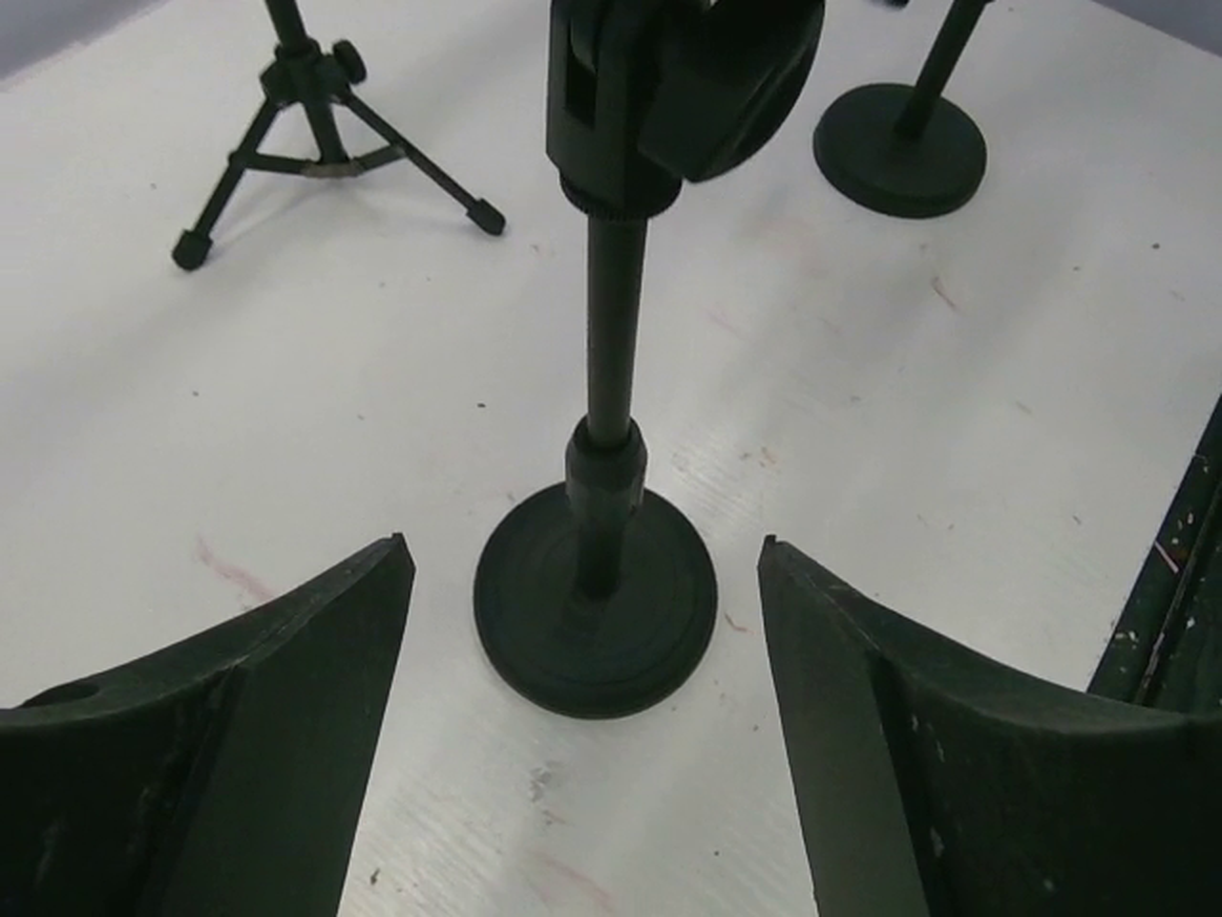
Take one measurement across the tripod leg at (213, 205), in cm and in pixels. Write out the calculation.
True size ~ 10.3 cm
Opposite edges: (182, 268), (267, 99)
Size in pixels = sqrt((267 - 182)**2 + (268 - 99)**2) = 189 px
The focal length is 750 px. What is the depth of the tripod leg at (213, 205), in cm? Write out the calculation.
Distance from the camera = focal length * true size / size in pixels = 750 * 10.3 / 189 = 40.9 cm
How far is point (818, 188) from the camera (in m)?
0.471
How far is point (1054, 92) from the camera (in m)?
0.527
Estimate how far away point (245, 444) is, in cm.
36.9
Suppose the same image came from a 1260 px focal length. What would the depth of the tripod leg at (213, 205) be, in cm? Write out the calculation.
Distance from the camera = focal length * true size / size in pixels = 1260 * 10.3 / 189 = 68.7 cm
